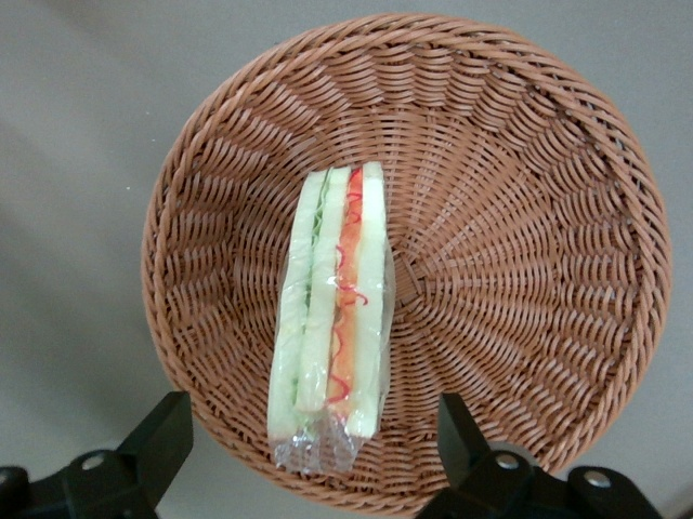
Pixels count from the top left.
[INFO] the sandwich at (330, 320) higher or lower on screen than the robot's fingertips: higher
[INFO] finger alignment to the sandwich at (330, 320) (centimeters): 0.4 right, 2.1 up
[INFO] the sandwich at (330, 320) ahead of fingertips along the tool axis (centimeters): 3.5
